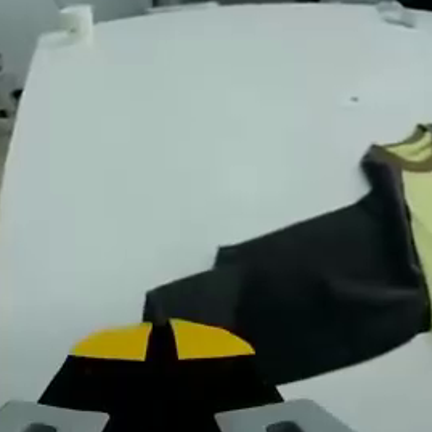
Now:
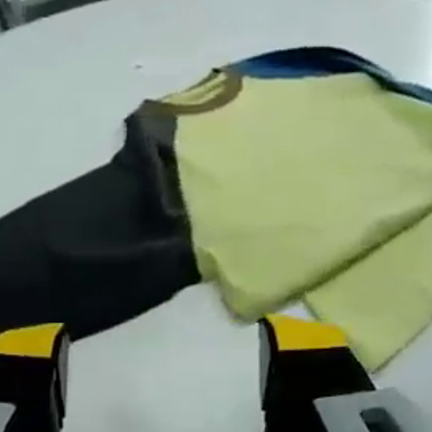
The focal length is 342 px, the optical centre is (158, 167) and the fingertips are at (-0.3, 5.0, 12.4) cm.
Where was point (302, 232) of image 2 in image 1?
out of view
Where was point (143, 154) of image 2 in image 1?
[392, 207]
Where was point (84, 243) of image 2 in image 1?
[344, 281]
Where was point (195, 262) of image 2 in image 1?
[430, 316]
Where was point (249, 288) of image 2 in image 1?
out of view
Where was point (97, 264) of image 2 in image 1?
[361, 304]
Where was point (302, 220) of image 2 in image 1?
out of view
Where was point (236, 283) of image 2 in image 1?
out of view
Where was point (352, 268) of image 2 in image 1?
out of view
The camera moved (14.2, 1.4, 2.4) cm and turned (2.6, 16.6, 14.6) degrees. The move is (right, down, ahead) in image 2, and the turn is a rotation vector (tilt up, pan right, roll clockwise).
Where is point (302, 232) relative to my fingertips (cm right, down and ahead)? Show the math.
Match in image 1: out of view, so can't triangulate
Depth ≈ 20.5 cm
Right of the camera ≈ 9.3 cm
Down from the camera ≈ 4.2 cm
From the fingertips = (right, down, depth) - fingertips = (9.3, 4.2, 20.5) - (-0.3, 5.0, 12.4) = (9.6, -0.8, 8.1) cm
Between the fingers? no
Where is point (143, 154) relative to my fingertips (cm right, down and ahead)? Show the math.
Match in image 1: (392, 207)
Lens distortion: too large to triangulate
Depth ≈ 27.7 cm
Right of the camera = (x - centre x) × depth / focal length = (143 - 158) × 27.7 / 342 = -1.2 cm
Down from the camera = (y - centre y) × depth / focal length = (154 - 167) × 27.7 / 342 = -1.1 cm
From the fingertips = (right, down, depth) - fingertips = (-1.2, -1.1, 27.7) - (-0.3, 5.0, 12.4) = (-0.9, -6.1, 15.3) cm
Between the fingers? no
